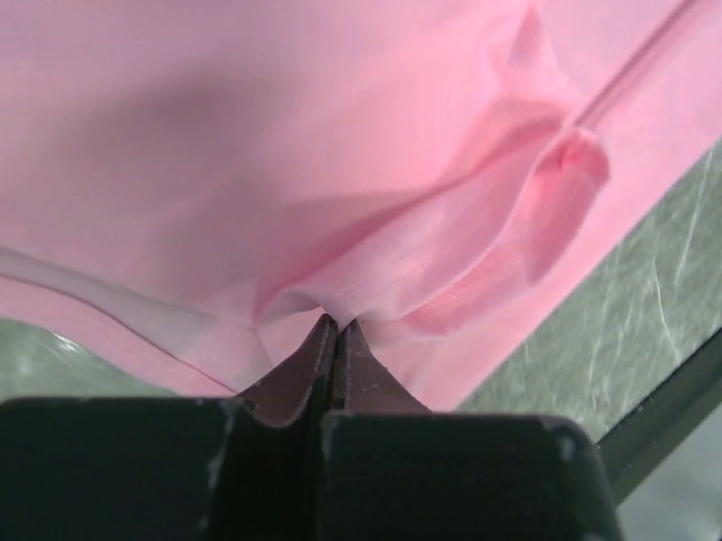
From where the picture was taken, the spot at (275, 407) is about 0.074 m away.
The picture puts the spot at (258, 372) at a depth of 0.190 m.
The spot at (604, 434) is at a depth of 0.371 m.
Judging by eye, the spot at (331, 343) is 0.116 m from the camera.
The spot at (208, 150) is at a depth of 0.148 m.
Looking through the camera, the spot at (545, 264) is about 0.203 m away.
The 3D distance between the spot at (258, 372) and the spot at (275, 407) comes to 0.122 m.
The distance from the camera to the spot at (28, 223) comes out to 0.133 m.
